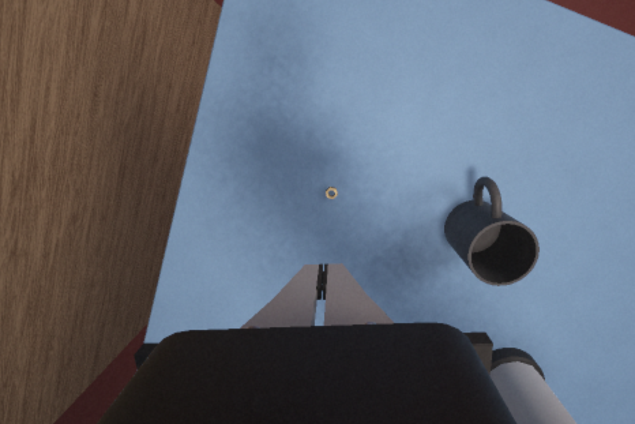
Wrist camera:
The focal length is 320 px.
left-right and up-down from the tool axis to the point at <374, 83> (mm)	right 46; up 103
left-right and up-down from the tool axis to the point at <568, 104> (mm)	right 263; up 81
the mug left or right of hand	right
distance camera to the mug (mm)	381
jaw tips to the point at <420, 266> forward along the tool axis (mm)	223
